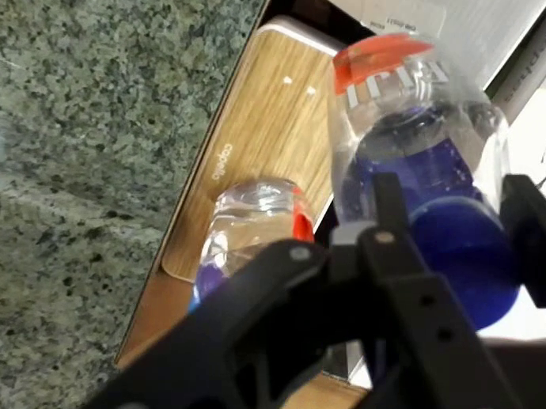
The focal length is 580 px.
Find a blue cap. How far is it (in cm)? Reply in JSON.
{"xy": [463, 257], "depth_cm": 14.4}
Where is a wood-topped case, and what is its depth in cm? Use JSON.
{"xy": [260, 96], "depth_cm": 38.1}
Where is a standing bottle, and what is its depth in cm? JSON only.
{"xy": [254, 221], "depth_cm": 35.1}
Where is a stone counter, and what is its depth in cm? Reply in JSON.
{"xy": [0, 17], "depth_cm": 51.0}
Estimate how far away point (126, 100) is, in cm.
54.9
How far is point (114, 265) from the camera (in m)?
0.487
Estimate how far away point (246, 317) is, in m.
0.100
